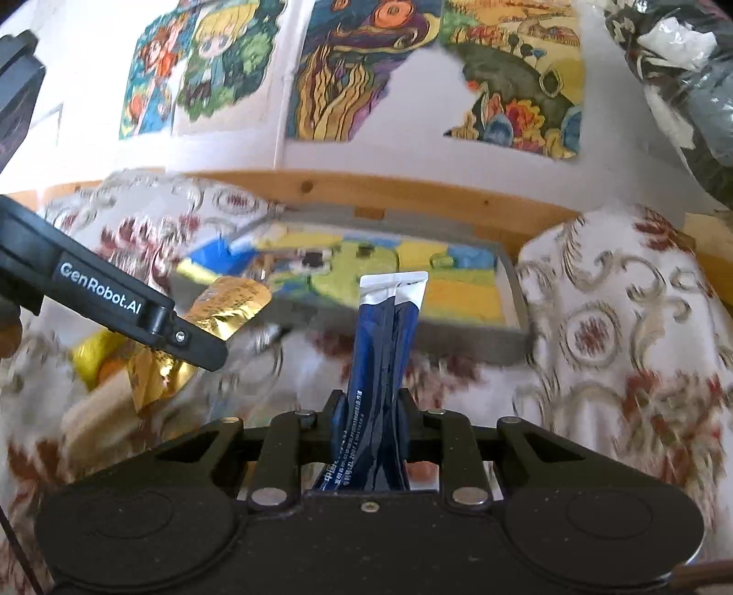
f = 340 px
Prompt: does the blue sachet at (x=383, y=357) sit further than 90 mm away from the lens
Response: yes

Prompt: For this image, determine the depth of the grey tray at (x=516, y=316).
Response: about 299 mm

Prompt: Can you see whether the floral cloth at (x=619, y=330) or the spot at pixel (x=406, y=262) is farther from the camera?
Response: the spot at pixel (x=406, y=262)

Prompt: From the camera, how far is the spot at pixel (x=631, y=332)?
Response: about 210 mm

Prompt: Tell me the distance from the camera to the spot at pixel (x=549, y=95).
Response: about 439 mm

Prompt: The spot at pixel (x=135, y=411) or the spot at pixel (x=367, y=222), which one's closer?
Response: the spot at pixel (x=135, y=411)

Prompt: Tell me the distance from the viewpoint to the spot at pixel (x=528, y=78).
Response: about 437 mm

